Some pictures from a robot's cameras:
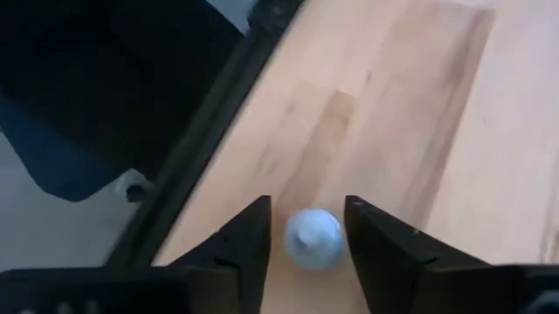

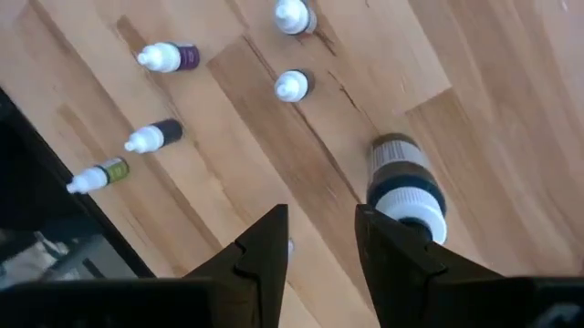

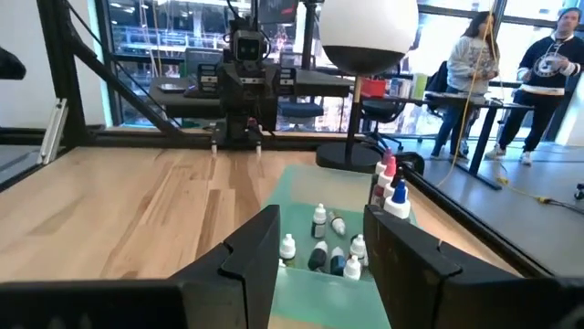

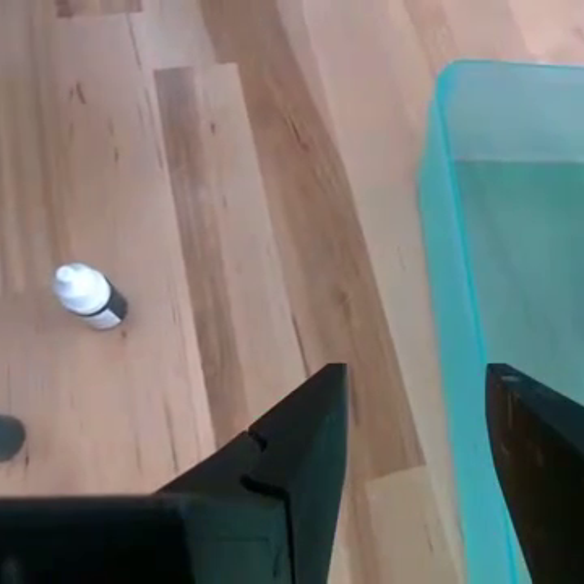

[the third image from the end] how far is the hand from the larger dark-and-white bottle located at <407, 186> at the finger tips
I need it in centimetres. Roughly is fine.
4
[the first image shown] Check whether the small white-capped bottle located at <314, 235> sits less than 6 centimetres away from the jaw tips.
yes
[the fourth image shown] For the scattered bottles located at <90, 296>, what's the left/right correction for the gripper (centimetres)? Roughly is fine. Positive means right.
-12
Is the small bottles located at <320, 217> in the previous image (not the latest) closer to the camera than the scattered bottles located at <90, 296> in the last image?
no
